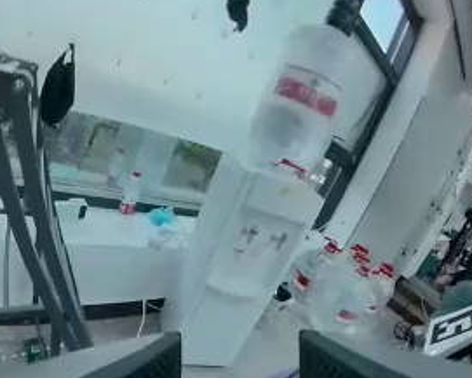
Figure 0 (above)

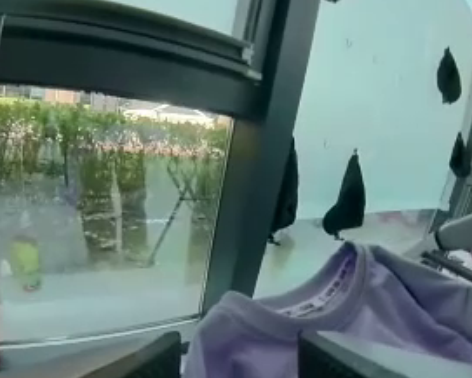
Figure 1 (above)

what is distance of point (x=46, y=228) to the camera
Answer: 43.8 cm
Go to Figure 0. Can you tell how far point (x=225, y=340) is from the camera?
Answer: 92.2 cm
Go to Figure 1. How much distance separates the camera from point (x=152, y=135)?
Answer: 48.7 cm
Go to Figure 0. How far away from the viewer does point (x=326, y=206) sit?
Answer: 230.4 cm
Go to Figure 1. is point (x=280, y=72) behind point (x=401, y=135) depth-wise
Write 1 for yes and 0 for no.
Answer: 0
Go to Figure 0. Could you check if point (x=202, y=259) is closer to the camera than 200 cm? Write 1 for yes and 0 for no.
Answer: 1
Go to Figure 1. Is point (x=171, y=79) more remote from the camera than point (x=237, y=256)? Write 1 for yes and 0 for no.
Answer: 0
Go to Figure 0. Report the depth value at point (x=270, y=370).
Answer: 107.1 cm
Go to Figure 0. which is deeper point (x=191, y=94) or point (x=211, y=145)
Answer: point (x=211, y=145)
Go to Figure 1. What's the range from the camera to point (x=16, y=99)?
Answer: 35.0 cm
